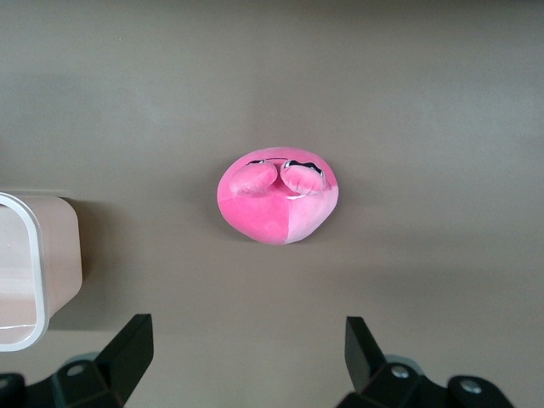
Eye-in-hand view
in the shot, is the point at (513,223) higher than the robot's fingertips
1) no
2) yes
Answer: 2
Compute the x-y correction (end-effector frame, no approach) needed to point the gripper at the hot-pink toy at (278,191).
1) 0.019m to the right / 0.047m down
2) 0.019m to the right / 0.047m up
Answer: 2
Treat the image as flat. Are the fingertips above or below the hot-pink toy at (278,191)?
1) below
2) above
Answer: 1
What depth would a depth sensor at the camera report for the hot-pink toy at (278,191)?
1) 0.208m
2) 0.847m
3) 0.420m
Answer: 3
